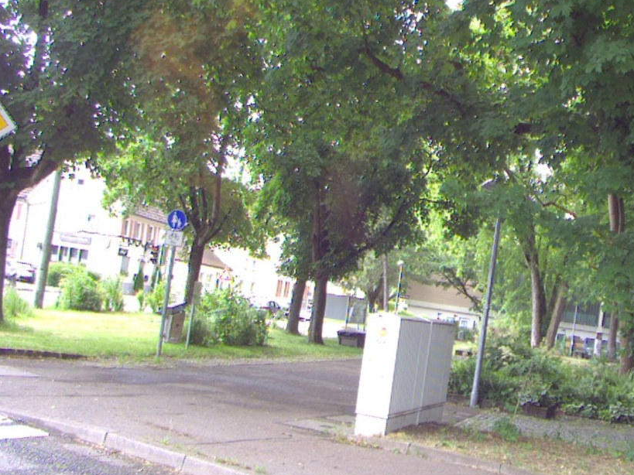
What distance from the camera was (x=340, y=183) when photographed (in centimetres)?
2465

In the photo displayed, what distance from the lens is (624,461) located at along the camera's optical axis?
26.8 ft

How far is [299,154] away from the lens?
22190mm

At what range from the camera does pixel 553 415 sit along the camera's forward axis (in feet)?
46.1

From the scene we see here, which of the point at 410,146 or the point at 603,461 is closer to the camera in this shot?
the point at 603,461

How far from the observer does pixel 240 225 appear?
1306 inches

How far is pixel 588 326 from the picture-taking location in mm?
65220

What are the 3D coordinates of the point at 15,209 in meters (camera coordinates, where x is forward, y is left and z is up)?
(16.97, 6.09, 0.51)

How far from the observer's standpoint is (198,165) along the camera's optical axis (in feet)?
42.6

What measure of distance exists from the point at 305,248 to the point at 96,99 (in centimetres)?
1393

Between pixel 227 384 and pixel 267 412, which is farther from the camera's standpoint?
pixel 227 384

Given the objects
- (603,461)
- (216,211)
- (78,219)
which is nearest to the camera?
(603,461)

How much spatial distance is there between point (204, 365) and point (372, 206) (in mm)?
10293

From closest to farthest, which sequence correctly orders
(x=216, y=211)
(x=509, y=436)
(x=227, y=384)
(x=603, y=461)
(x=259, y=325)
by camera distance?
(x=603, y=461) → (x=509, y=436) → (x=227, y=384) → (x=259, y=325) → (x=216, y=211)

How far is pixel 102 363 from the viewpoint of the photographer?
13.9m

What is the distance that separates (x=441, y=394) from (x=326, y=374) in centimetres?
713

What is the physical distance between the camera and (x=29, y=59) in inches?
587

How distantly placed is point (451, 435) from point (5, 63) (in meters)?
11.7

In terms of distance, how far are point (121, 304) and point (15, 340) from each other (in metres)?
19.5

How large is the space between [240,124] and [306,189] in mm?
3440

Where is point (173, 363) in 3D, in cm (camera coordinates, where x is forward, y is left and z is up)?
(1550, 276, -243)

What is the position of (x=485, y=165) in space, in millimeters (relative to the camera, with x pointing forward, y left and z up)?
(11053, -2481, 1019)

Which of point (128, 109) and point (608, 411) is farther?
point (128, 109)
